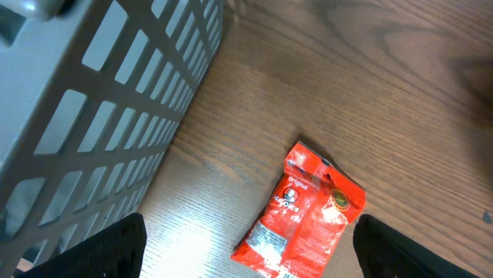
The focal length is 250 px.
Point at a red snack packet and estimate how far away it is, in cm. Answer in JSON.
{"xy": [286, 249], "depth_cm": 28.7}
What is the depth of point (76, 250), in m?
0.065
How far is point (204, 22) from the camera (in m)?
0.195
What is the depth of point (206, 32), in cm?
21.2
